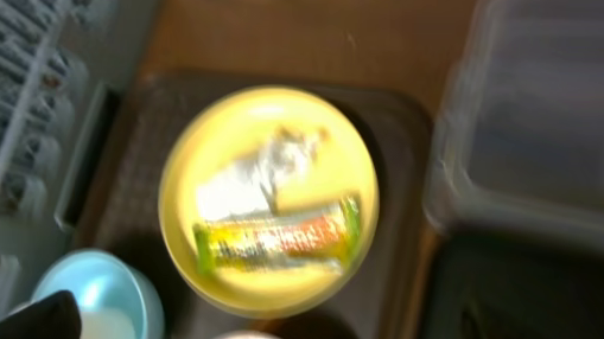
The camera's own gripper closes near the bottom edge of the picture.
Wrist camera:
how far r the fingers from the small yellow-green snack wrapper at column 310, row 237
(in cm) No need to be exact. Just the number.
21

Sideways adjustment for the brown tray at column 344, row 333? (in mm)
62 right

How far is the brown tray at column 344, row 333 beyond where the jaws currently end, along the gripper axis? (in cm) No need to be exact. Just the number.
14

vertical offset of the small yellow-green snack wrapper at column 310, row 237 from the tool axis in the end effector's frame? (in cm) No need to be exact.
10 down

